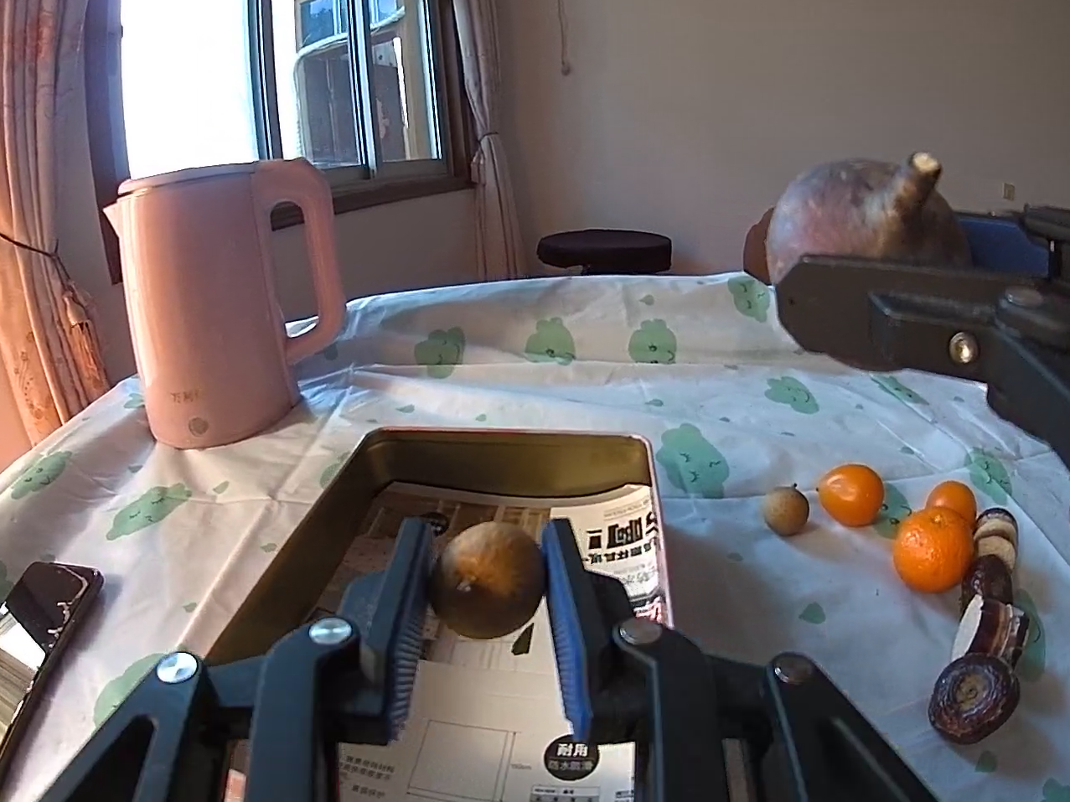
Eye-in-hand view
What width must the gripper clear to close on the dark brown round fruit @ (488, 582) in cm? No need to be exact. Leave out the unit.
2
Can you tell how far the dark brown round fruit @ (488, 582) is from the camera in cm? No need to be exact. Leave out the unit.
10
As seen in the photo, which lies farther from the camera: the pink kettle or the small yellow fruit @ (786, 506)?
pink kettle
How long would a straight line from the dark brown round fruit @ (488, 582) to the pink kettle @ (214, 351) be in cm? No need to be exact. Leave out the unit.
33
